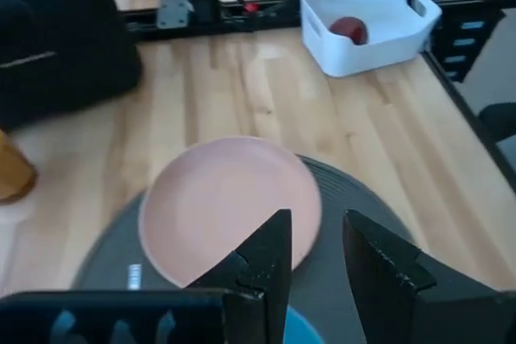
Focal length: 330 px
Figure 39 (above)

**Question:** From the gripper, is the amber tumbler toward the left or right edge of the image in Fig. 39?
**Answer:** Left.

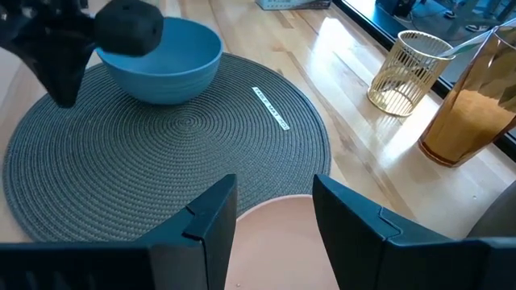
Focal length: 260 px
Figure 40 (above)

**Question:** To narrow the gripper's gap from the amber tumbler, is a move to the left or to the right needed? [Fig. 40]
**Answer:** Right.

